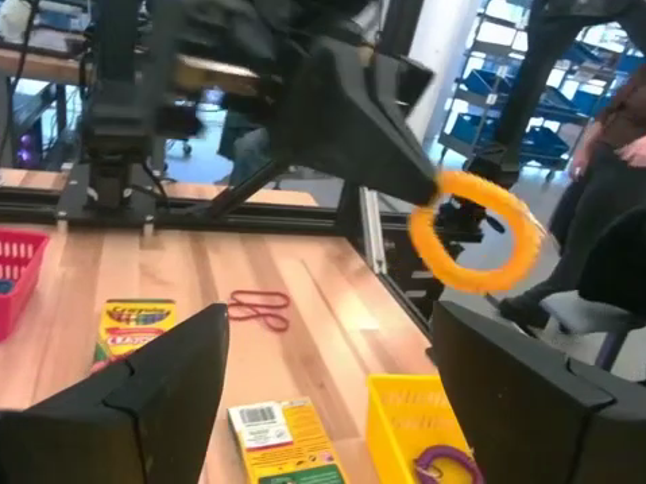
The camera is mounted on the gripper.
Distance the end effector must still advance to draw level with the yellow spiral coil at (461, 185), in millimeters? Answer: 87mm.
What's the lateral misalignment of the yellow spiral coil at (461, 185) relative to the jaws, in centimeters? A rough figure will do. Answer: Right 6cm.
